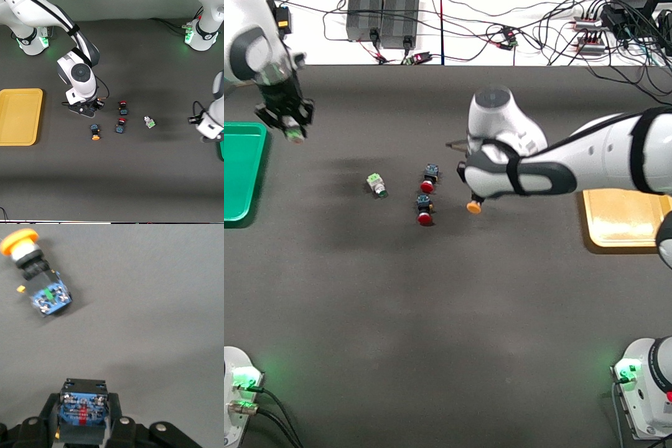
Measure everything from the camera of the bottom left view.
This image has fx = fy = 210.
1. Estimate the distance between the camera and the dark-bodied button at pixel 83,412. [millimeters] A rough figure will do. Number only.
143
2. How far does the spot at 40,349 lie from the point of view of this shot? [millimeters] A rough figure will do. Number only.
227
3. What's the distance from my viewpoint to the spot at 198,439? [millimeters] A rough figure will do. Number only.
270
4. For this image, determine the depth of the spot at 68,238. [millimeters] A rough figure will do. Number only.
212
5. Please compute the straight-line distance between the spot at 198,439 and the dark-bodied button at pixel 83,412. [millimeters] A rough figure will do. Number only.
197
6. From the camera, how far is the spot at 142,309? [millimeters] A rough figure will do. Number only.
234
7. Taking 300 millimeters as the threshold, is the spot at 214,303 beyond it from the camera? Yes or no?
no
